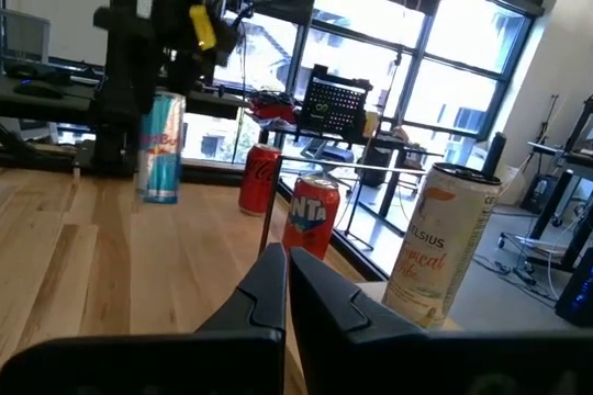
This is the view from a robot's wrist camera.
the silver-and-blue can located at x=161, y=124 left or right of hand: Left.
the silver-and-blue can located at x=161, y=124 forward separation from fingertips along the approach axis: 33.0 cm.
